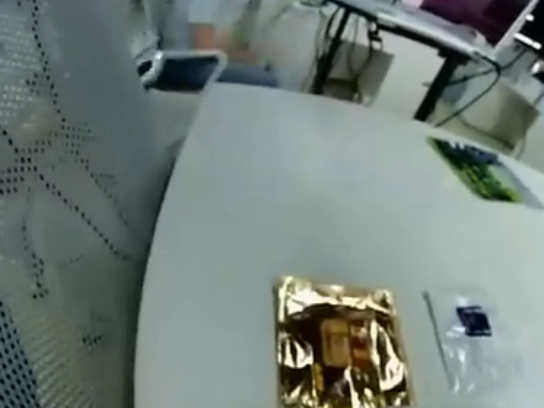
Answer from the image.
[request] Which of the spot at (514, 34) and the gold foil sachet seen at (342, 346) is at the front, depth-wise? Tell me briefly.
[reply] Looks like the gold foil sachet seen at (342, 346).
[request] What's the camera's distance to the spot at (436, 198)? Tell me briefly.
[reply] The depth is 0.243 m.
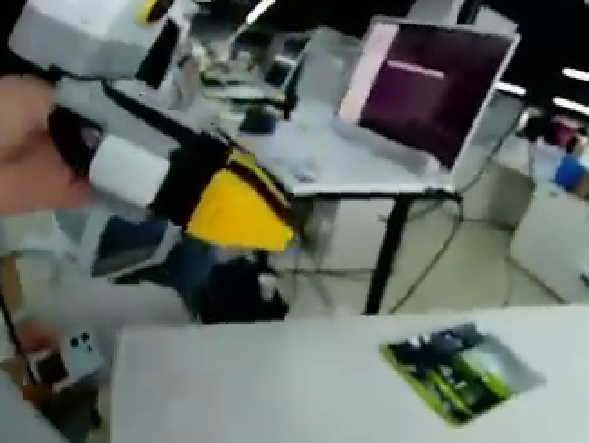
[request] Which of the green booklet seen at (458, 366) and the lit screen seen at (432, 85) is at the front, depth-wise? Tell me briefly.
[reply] Looks like the green booklet.
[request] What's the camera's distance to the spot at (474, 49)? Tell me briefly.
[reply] The depth is 0.485 m.
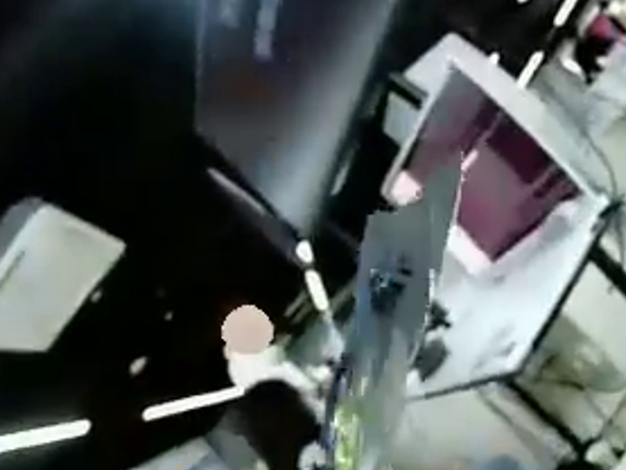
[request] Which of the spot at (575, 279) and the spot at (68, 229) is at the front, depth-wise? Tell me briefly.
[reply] Looks like the spot at (575, 279).
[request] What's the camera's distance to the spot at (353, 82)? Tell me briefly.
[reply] The depth is 0.600 m.
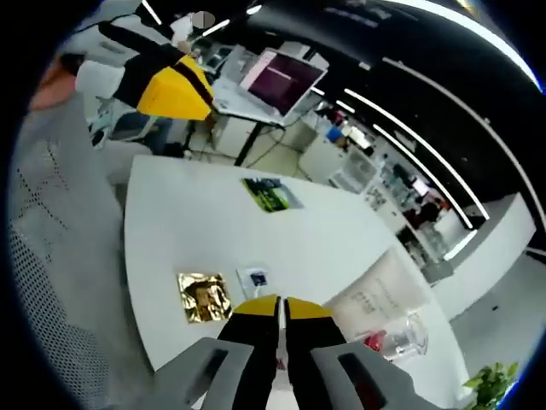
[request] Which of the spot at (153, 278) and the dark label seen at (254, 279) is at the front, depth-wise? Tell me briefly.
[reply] Looks like the spot at (153, 278).
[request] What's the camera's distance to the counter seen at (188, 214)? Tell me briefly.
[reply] The depth is 0.269 m.
